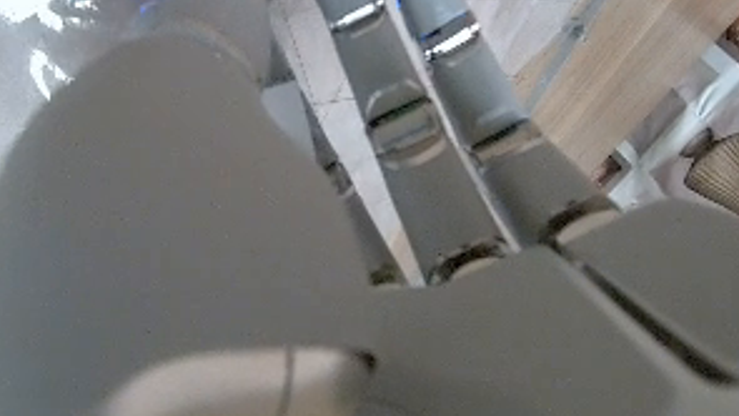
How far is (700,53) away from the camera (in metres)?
0.557

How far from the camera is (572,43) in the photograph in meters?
0.360

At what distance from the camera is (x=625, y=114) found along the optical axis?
58.2 centimetres

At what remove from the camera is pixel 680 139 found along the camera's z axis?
2.092ft

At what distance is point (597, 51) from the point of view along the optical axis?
0.394m

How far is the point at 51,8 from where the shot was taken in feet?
0.400
